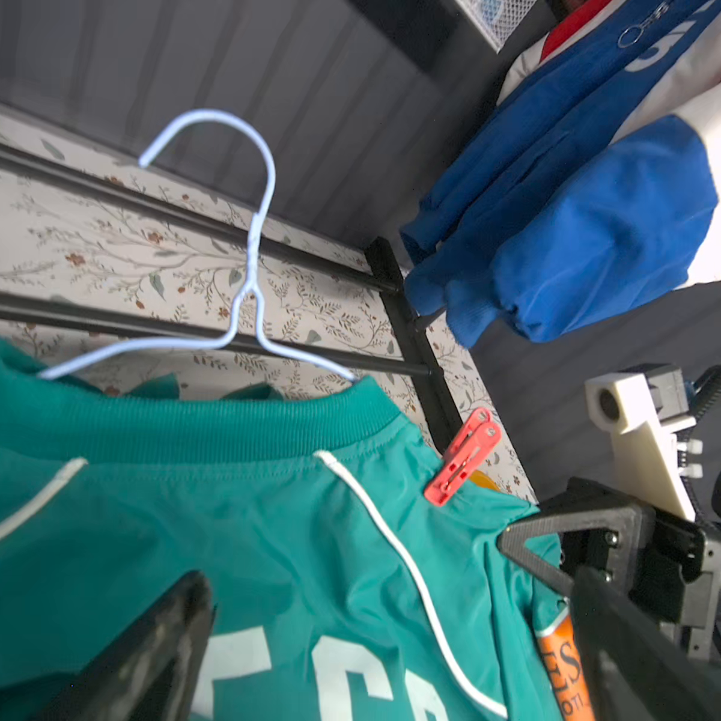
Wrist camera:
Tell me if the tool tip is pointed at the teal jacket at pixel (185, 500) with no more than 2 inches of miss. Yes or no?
no

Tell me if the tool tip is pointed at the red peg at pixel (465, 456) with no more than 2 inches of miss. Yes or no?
no

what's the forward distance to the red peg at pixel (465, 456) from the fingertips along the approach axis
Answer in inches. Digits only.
5

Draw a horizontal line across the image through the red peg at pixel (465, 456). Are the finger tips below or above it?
below

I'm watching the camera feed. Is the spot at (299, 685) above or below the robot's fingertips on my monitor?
below

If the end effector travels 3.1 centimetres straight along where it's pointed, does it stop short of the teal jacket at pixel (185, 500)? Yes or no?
yes

